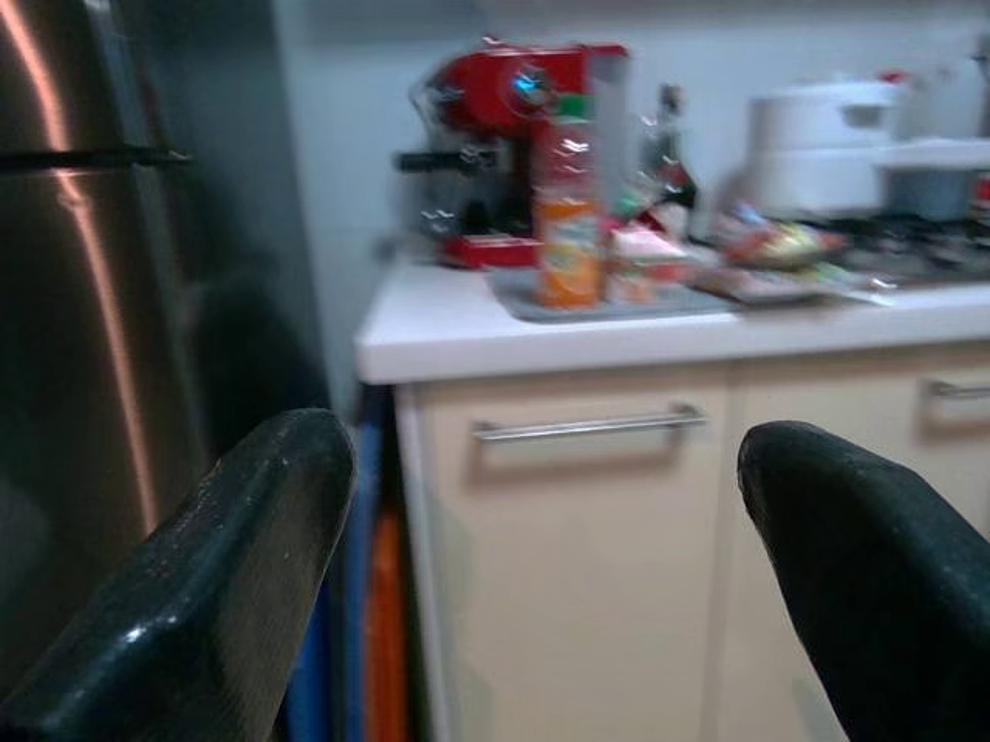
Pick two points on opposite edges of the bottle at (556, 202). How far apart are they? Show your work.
Real size: about 5.7 cm
Endpoints: (534, 204), (596, 200)
Apparent size = sqrt((596 - 534)^2 + (204 - 200)^2) = 62 px
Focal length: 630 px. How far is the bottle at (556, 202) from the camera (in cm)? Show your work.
Depth = focal length * real size / apparent size = 630 * 5.7 / 62 = 57.9 cm
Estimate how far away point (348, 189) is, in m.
0.97
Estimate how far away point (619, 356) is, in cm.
55.2
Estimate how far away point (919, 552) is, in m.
0.06
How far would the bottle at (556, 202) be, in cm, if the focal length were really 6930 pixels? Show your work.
Depth = focal length * real size / apparent size = 6930 * 5.7 / 62 = 637.1 cm
